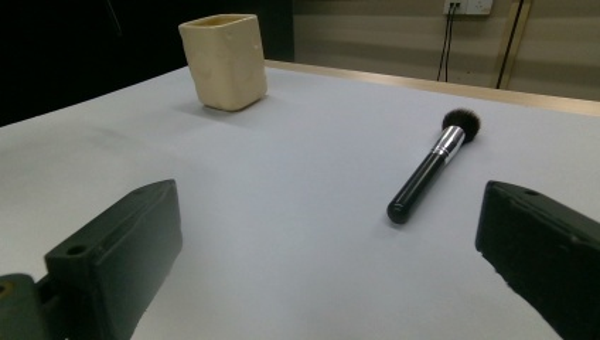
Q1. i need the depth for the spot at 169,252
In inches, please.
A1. Roughly 3.1 in from the viewpoint.

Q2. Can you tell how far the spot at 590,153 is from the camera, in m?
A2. Estimated at 0.266 m.

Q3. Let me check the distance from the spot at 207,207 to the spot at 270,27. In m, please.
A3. Close to 1.123 m.

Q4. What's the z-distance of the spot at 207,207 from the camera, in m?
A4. I'd estimate 0.256 m.

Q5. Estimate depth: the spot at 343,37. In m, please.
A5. 1.556 m, roughly.

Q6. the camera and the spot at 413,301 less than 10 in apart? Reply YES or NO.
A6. YES

